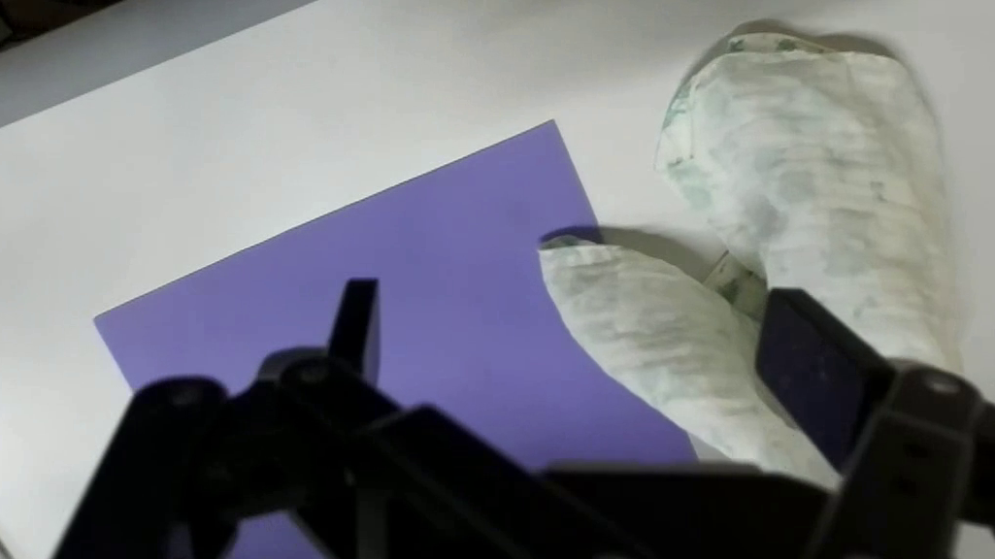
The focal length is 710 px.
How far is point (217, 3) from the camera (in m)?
0.331
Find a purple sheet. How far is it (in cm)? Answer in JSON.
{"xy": [481, 357], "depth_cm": 35.7}
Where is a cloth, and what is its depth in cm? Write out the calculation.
Position in the image: (801, 146)
Endpoints: (663, 412), (925, 104)
Span in the image = sqrt((925 - 663)^2 + (412 - 104)^2) = 404 px
Real span ≈ 16.5 cm
Distance from the camera = focal length * real span / span in the image = 710 * 16.5 / 404 = 29.0 cm
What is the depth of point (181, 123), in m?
0.345
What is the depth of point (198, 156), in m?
0.348
